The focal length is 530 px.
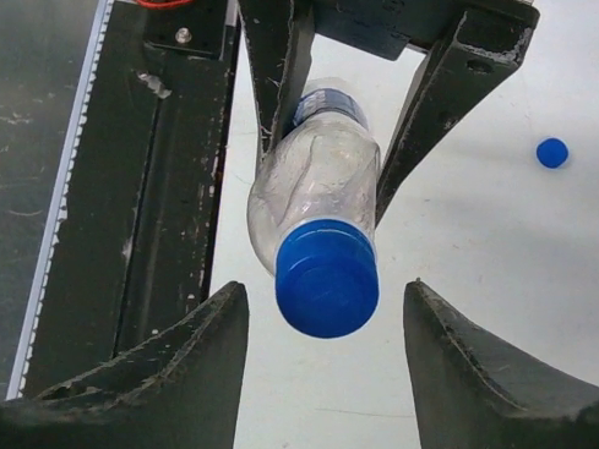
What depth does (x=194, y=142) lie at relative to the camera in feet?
1.566

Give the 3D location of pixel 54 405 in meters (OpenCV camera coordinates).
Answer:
(-0.031, 0.023, 0.069)

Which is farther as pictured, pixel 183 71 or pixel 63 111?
pixel 183 71

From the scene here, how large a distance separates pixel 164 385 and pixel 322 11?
165 mm

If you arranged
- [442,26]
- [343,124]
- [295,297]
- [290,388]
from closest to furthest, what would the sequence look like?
[295,297] → [442,26] → [343,124] → [290,388]

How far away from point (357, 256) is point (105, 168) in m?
0.362

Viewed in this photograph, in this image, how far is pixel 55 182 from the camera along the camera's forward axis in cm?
44.5

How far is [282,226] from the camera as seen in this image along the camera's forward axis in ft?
0.565

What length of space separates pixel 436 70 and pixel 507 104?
0.431 meters

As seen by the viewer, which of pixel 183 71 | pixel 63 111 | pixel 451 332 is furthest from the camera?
pixel 183 71

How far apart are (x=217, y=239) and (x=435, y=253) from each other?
7.77 inches

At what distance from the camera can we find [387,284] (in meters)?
0.465

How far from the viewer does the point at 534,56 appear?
575 millimetres

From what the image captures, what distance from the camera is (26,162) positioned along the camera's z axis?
44.7cm

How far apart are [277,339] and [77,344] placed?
15.3cm

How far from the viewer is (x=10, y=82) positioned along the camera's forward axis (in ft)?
1.534

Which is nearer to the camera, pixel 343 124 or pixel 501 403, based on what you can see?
pixel 501 403

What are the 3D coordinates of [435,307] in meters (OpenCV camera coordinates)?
(0.030, 0.018, 0.114)

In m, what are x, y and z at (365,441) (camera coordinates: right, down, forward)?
(0.054, 0.175, 0.420)

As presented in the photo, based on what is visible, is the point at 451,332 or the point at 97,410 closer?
the point at 97,410

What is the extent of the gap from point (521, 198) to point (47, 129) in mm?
443

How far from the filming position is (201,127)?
48.3 cm

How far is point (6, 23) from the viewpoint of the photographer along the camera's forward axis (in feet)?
1.591
